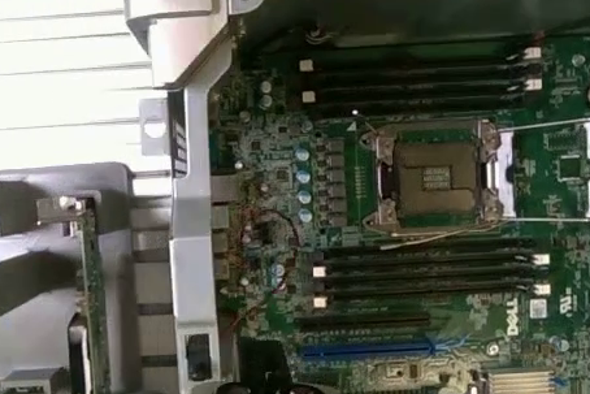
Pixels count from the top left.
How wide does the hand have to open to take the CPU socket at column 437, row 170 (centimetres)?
Around 7.9 cm, I'd say.

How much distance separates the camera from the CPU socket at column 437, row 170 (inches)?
13.6 in from the camera.

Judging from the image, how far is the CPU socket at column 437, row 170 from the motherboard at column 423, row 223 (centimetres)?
The distance is about 3.7 cm.

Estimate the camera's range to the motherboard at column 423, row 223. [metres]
0.348 m.

